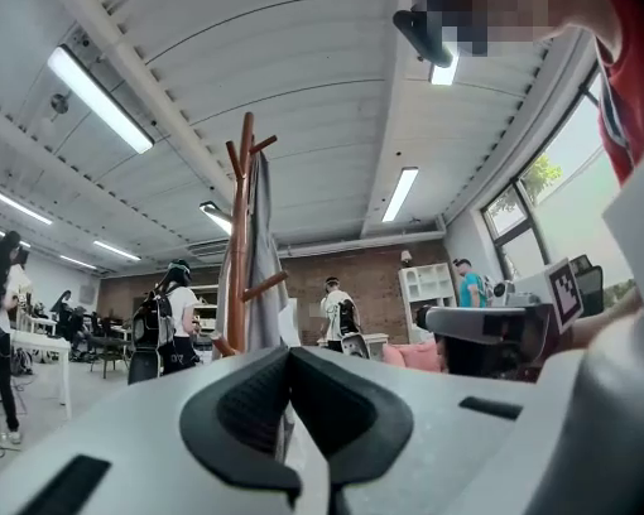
1. What depth does the camera see pixel column 188, row 134 at, in feet?
4.5 ft
2. Tell me how far into the scene pixel column 423, row 99 sits, measured from the camera. [feet]
4.9 ft
3. Give the pixel coordinates of a stand.
column 240, row 251
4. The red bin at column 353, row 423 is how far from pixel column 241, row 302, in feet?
not in the image
